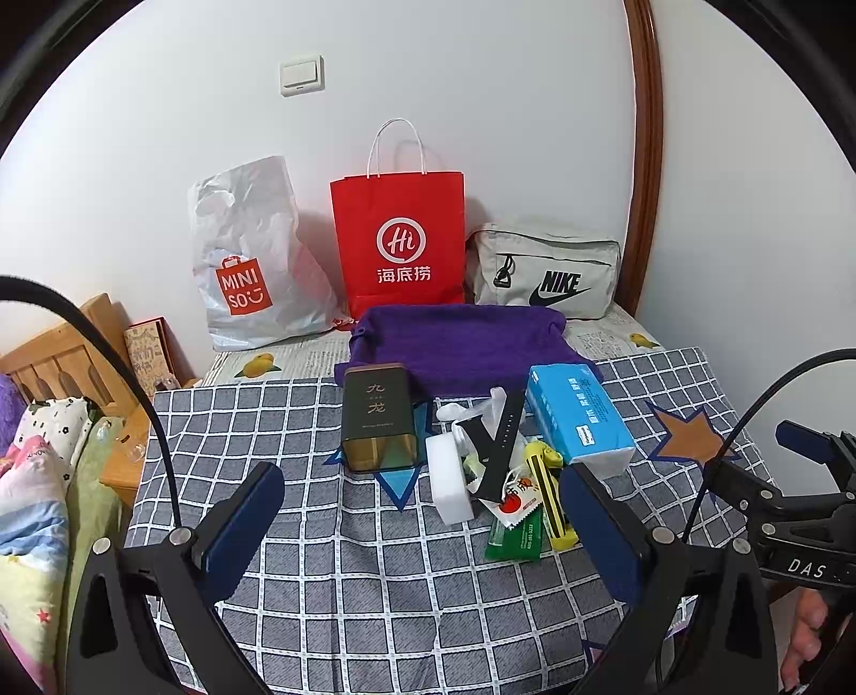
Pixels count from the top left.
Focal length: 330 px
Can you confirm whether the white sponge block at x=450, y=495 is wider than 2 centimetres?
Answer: Yes.
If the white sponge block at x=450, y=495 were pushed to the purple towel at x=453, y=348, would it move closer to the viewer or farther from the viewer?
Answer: farther
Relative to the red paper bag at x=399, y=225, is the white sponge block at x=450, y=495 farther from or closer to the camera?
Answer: closer
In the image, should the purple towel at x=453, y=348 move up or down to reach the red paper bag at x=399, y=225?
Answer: up
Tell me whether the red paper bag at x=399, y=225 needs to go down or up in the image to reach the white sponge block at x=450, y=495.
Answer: down
